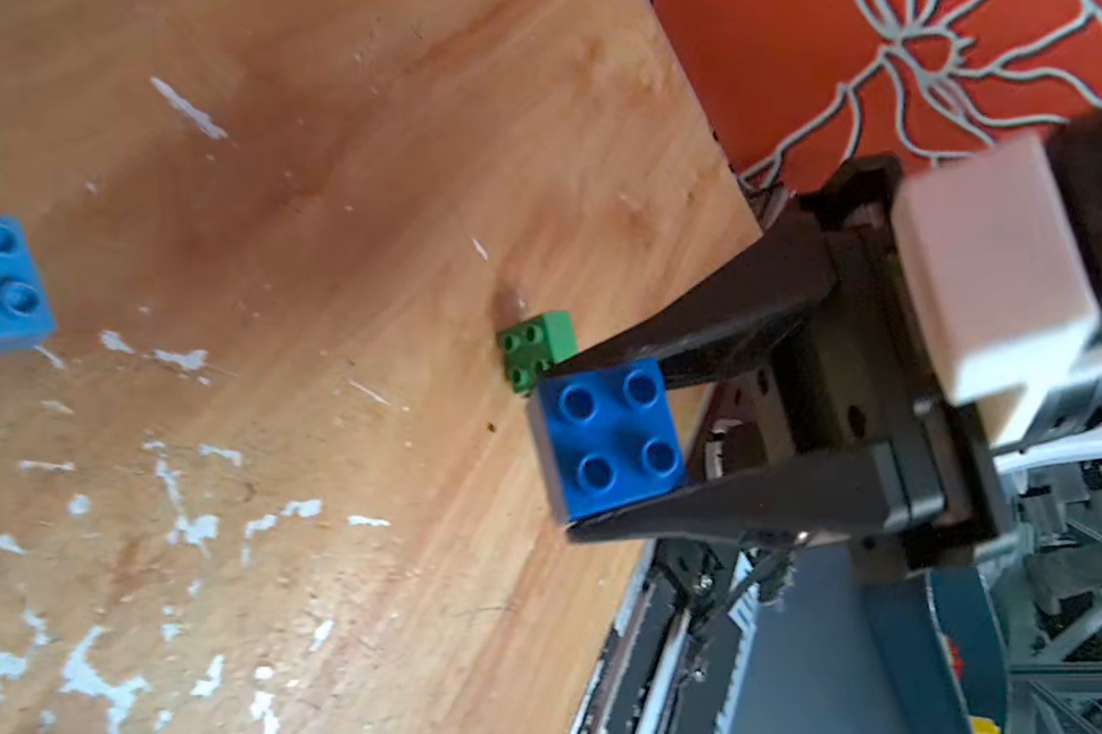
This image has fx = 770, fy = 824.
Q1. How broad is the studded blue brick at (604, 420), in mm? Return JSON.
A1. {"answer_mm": 35}

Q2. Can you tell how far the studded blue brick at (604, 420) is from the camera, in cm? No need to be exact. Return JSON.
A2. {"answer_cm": 20}

